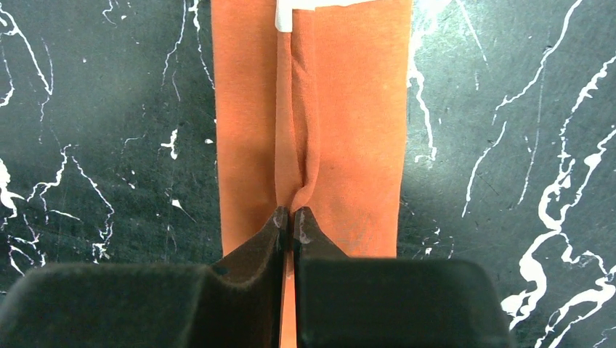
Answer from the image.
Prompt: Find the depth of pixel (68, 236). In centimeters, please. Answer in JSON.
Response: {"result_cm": 18.8}

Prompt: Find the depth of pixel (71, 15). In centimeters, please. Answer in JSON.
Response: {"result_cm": 14.1}

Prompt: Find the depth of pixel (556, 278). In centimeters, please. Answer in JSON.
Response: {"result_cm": 18.6}

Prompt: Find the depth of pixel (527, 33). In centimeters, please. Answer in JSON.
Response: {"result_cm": 13.7}

